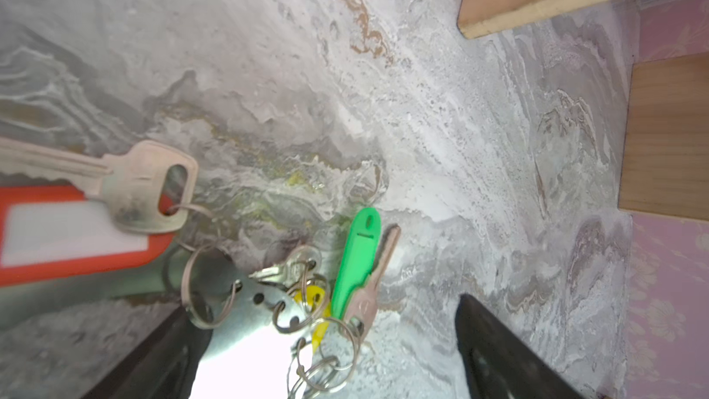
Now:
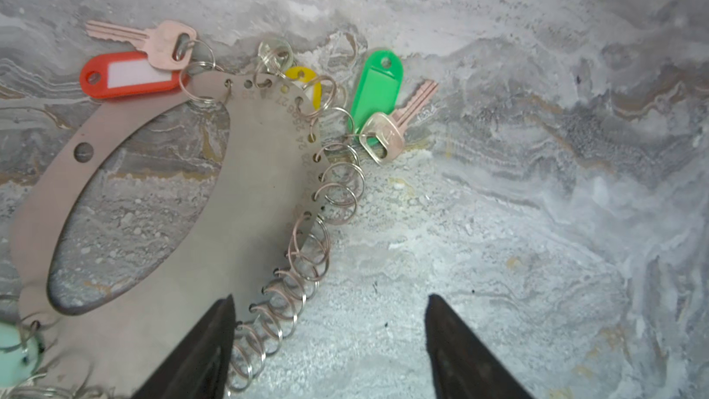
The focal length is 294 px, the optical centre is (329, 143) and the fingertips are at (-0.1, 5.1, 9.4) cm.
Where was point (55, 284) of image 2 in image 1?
out of view
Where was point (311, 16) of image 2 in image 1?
[353, 132]
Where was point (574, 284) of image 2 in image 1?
out of view
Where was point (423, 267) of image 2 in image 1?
out of view
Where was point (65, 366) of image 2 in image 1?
out of view
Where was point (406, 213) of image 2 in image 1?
[362, 382]
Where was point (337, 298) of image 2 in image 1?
out of view
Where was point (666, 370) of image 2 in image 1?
out of view
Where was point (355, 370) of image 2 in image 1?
out of view
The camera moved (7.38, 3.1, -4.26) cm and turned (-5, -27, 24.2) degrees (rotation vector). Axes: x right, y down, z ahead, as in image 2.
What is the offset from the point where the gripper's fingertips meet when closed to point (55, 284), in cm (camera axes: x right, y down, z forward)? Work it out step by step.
Same point in image 1: out of view, so can't triangulate
Depth by eye ≈ 13.9 cm
Right of the camera ≈ -13.0 cm
Down from the camera ≈ 6.2 cm
Offset = (right, down, depth) - fingertips = (-13.0, 6.2, 13.9) - (-0.1, 5.1, 9.4) = (-12.9, 1.1, 4.5) cm
Between the fingers? no
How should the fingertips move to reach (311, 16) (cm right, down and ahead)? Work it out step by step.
Same point in image 1: (353, 132)
Lens distortion: small
With the camera's turn undone = (353, 132) rotated by (5, 27, -24.2) degrees = (492, 59)
Parallax in x = 492 - 311 = 181 px
Pixels from centre = 492 - 329 = 163 px
Depth = (focal length · move right - pixels from centre · move ahead) / parallax = (294 · 7.38 - 163 · (-4.26)) / 181 = (2169.72 - (-694.38)) / 181 = 2864.1 / 181 = 15.8 cm
Right of the camera ≈ -1.0 cm
Down from the camera ≈ -6.4 cm
Offset = (right, down, depth) - fingertips = (-1.0, -6.4, 15.8) - (-0.1, 5.1, 9.4) = (-0.9, -11.5, 6.4) cm
Between the fingers? no
